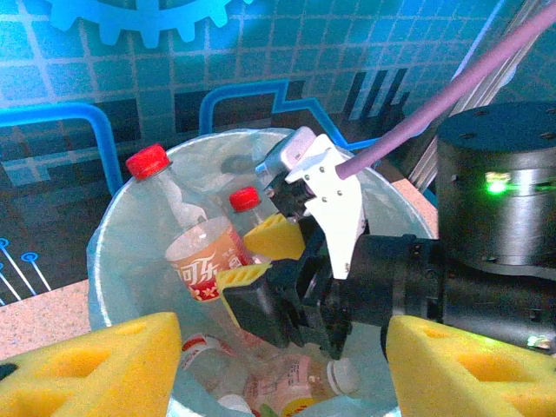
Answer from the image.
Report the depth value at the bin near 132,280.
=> 25.6 centimeters
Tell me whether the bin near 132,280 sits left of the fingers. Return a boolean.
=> true
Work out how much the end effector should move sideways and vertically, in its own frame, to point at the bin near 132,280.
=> 11.4 centimeters left; 9.3 centimeters down
